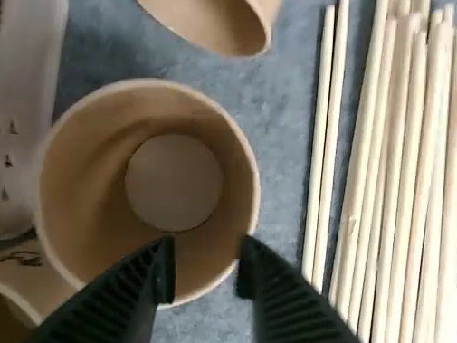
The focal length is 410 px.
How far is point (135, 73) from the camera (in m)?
0.220
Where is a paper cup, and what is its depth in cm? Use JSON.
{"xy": [147, 158], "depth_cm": 21.8}
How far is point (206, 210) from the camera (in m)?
0.218
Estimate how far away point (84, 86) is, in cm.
22.0
